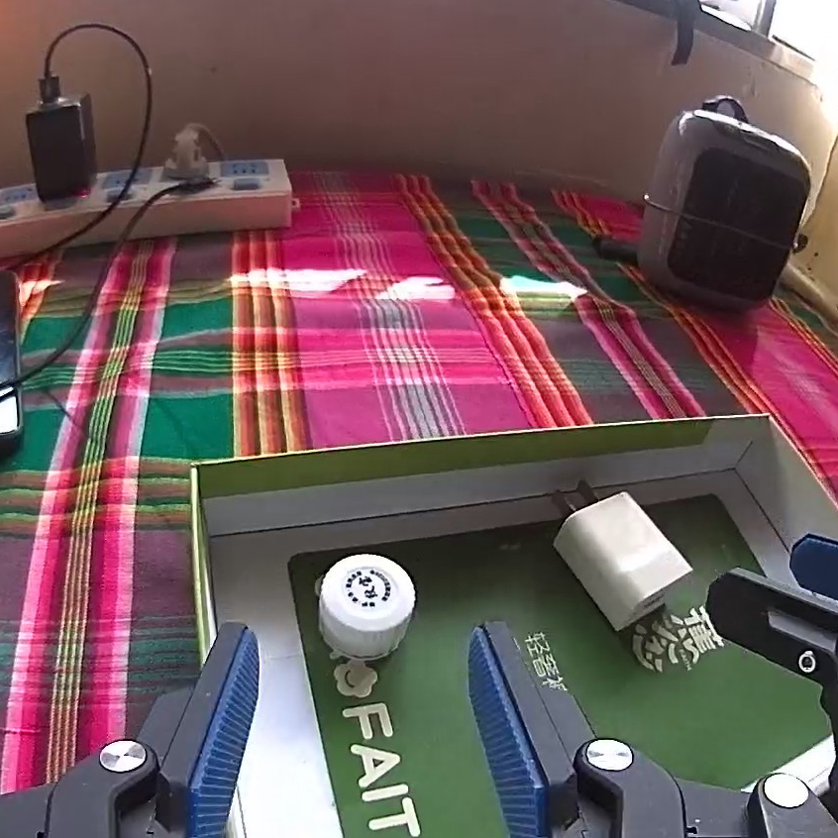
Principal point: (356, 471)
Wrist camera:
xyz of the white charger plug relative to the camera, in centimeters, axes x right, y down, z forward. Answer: 8.5, 2.6, 18.3
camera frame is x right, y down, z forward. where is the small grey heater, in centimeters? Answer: 23.9, -17.2, 31.6
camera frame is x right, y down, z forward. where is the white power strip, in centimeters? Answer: -8.1, -16.9, 34.9
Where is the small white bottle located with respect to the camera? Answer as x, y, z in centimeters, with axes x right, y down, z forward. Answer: 0.2, 3.4, 16.7
